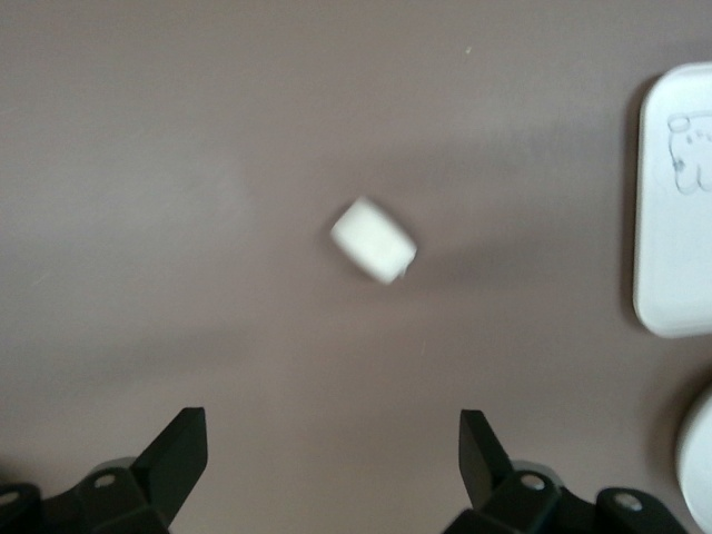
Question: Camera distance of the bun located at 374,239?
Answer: The range from the camera to the bun located at 374,239 is 31.1 centimeters.

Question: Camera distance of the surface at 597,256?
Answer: The range from the camera to the surface at 597,256 is 37.1 centimeters.

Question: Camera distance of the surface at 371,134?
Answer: The range from the camera to the surface at 371,134 is 33.6 centimeters.

